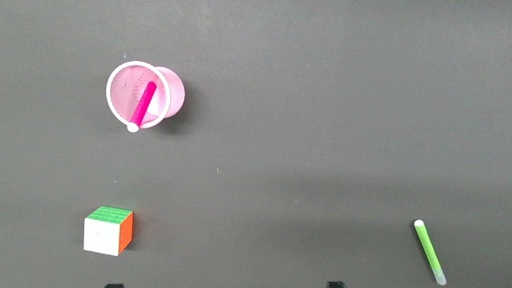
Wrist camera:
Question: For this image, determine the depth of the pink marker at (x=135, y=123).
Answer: approximately 46.3 cm

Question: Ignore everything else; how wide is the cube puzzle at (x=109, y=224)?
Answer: approximately 8.3 cm

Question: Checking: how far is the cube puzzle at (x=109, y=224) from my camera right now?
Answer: approximately 56.6 cm

